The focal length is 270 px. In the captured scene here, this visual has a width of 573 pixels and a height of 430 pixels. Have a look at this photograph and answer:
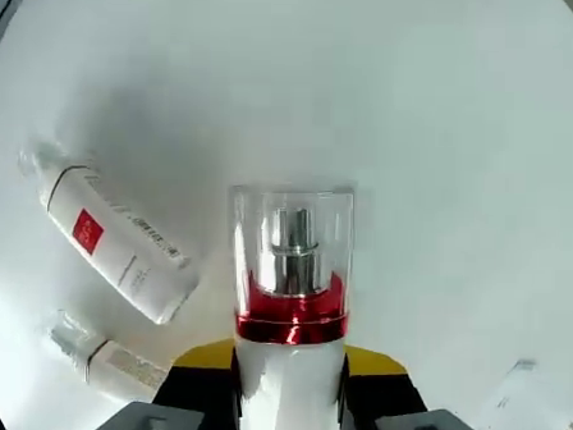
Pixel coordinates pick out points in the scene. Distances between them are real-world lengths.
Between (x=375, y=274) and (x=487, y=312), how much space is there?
93 millimetres

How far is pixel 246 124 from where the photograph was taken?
0.380 feet

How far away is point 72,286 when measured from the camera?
0.396ft

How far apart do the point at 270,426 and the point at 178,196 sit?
105 mm

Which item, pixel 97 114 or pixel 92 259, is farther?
pixel 97 114

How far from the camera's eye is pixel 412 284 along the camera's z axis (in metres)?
0.13

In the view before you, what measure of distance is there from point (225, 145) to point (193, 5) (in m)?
0.09

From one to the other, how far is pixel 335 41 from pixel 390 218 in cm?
9.1

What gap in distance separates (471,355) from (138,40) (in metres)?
0.28

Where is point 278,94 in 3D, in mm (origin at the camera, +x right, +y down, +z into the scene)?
(-4, -55, 115)

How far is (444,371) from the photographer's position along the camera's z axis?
0.441ft

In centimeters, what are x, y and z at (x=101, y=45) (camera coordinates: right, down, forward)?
(-10.8, -10.1, 10.8)

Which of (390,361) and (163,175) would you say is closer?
(390,361)

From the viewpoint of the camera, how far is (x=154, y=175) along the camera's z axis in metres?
0.12

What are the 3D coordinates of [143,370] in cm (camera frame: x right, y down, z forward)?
(-7.8, 8.4, 11.4)

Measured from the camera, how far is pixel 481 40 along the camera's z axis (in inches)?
4.43

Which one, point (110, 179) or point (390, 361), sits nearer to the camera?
point (390, 361)

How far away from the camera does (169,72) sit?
0.366ft

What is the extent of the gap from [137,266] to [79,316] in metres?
0.08

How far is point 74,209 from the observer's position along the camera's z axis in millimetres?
89

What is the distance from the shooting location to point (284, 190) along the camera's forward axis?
119 mm
